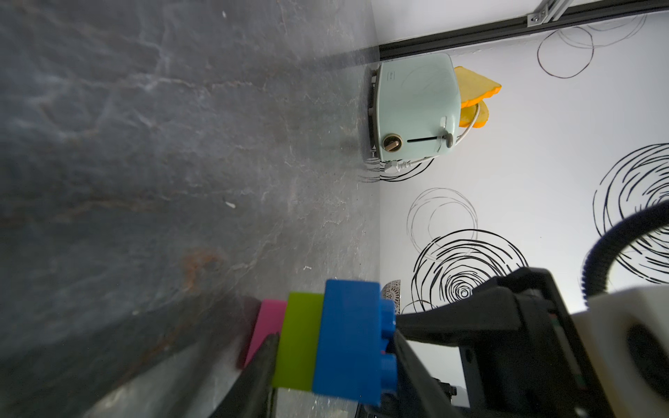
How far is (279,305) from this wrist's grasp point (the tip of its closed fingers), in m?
0.03

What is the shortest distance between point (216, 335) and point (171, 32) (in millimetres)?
100

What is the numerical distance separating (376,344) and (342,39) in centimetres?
30.4

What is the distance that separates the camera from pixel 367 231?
458 millimetres

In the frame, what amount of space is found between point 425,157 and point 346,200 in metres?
0.30

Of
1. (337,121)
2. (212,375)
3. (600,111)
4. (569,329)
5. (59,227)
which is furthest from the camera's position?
(600,111)

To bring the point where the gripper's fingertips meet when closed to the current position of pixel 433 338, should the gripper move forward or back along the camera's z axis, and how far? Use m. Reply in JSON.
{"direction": "forward", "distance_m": 0.039}

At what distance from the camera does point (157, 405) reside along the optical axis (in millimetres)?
69

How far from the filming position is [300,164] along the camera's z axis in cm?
16.4

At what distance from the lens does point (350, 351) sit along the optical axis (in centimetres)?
7.0

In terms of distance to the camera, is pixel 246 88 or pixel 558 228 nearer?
pixel 246 88

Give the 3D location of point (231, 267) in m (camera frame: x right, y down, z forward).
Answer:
(-0.043, 0.022, 0.098)

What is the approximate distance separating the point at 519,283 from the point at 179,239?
6.89 inches

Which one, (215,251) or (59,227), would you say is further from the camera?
(215,251)

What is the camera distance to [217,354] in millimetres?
91

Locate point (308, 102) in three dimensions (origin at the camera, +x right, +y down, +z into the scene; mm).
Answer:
(-18, -77, 176)

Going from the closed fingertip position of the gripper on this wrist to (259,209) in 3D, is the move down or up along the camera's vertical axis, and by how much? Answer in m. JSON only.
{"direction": "up", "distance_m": 0.051}

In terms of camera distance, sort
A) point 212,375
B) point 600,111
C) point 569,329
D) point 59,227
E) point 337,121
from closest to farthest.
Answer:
point 59,227, point 212,375, point 569,329, point 337,121, point 600,111

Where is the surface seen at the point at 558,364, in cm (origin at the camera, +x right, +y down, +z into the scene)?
(10.4, 6.6, 10.7)

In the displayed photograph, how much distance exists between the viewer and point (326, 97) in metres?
0.22

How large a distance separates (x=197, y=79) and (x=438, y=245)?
72.1 centimetres

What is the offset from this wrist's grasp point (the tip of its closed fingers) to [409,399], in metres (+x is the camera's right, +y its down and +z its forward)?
(0.022, 0.001, -0.027)

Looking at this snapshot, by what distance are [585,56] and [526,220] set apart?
39.9cm

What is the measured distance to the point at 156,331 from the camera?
69 mm

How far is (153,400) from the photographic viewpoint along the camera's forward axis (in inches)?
2.67

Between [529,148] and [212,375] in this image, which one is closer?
[212,375]

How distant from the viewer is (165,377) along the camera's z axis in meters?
0.07
